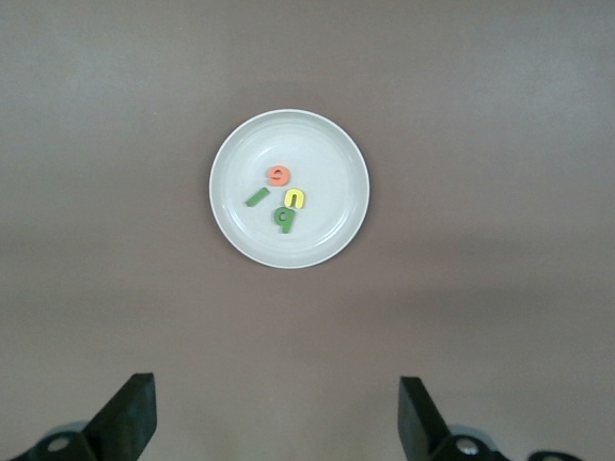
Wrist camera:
1. Estimate the distance from the camera to pixel (584, 186). Reply in plain English.
I'd say 21.4 inches.
2. Quick sanity check: pixel (105, 5) more than 15 inches out from the camera?
Yep.
3. From the camera's point of view, is pixel (153, 218) more than 40 inches away?
Nope.
4. Using depth, how far is pixel (105, 5) from pixel (206, 454)? Reply in plain English.
It's about 24.6 inches.
5. If I'm looking through this camera, how far away is pixel (430, 102)? Reply in plain English.
It's about 20.3 inches away.
6. Which one is more in the foreground, pixel (206, 454) or pixel (583, 149)? Reply in plain English.
Pixel (583, 149) is closer.
7. please estimate depth for pixel (602, 205)
Reply in plain English.
I'd estimate 21.6 inches.
